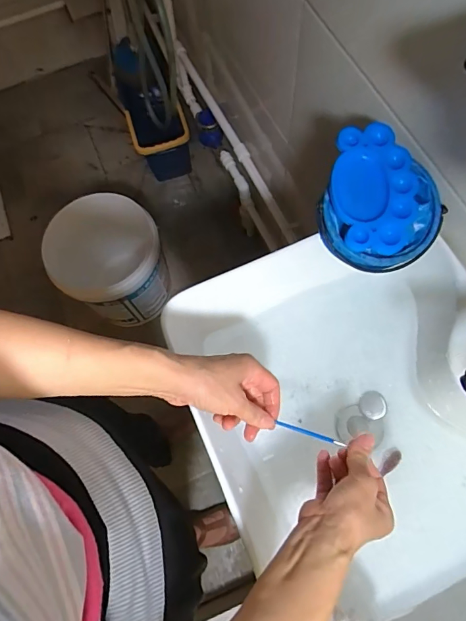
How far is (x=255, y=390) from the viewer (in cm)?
45.2

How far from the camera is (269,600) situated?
1.046 ft

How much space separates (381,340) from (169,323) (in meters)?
0.290

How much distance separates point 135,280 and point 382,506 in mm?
851

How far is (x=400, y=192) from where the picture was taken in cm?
47.6

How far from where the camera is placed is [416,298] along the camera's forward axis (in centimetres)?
56.2

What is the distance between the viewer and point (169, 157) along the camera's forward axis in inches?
61.08

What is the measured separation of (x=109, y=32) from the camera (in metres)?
1.619

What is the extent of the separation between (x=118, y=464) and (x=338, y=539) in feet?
0.664

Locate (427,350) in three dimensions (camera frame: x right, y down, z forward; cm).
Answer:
(23.8, 5.0, 50.8)

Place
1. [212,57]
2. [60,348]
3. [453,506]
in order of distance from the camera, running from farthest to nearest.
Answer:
[212,57] > [453,506] > [60,348]

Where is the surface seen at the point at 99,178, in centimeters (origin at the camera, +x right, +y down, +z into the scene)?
(-50.8, -50.0, 157.1)

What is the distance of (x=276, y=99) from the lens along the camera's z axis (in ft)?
4.259

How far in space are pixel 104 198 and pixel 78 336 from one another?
899 millimetres

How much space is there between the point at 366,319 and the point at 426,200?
172mm

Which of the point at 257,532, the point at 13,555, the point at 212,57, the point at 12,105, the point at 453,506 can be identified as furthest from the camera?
the point at 12,105

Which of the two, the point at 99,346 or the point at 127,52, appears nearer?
the point at 99,346

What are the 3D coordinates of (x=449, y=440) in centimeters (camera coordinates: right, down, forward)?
(27.1, 16.3, 51.9)

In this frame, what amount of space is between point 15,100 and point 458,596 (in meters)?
2.222

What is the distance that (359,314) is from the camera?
0.582m

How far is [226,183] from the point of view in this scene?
4.955ft

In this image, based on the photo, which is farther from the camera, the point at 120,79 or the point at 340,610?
the point at 120,79

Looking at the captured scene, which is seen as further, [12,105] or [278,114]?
[12,105]
